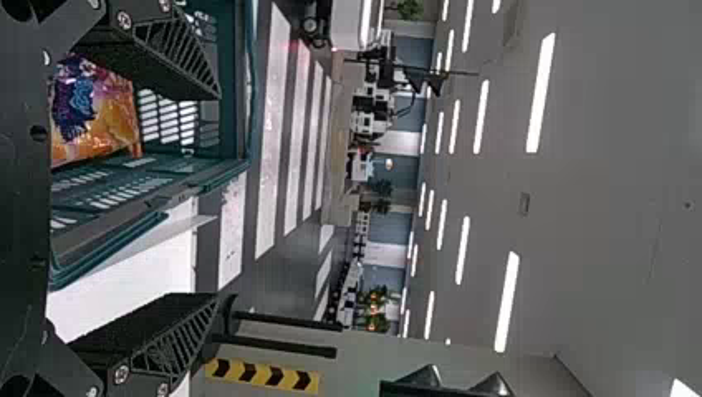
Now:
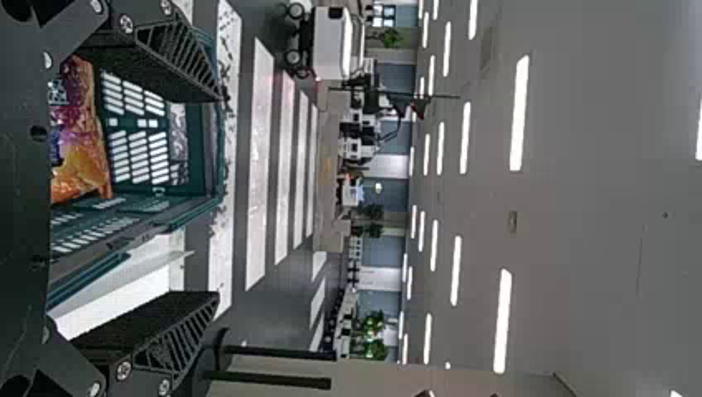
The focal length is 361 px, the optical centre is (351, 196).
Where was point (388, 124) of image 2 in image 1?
[402, 100]
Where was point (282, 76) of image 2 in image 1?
[298, 45]
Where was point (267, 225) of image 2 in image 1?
[277, 196]
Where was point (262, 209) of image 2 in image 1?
[273, 179]
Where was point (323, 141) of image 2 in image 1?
[336, 114]
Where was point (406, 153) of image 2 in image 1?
[418, 130]
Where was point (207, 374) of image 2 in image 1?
[216, 338]
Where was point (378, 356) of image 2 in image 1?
[379, 329]
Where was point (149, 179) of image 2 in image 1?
[178, 140]
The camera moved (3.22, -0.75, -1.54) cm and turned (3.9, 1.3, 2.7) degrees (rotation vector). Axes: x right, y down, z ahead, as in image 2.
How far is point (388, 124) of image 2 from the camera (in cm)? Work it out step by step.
Match in image 1: (402, 100)
Lens distortion: small
Without the rotation = (402, 100) rotated by (-3.9, -1.3, -2.7) degrees = (389, 124)
Disparity in x = 389 - 388 = 1 px, too small to triangulate
Depth by eye: about 1356.7 cm
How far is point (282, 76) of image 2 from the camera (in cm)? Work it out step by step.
Match in image 1: (298, 45)
Lens distortion: small
Without the rotation = (298, 45) rotated by (-3.9, -1.3, -2.7) degrees = (285, 75)
Disparity in x = 285 - 282 = 3 px, too small to triangulate
Depth by eye: about 400.5 cm
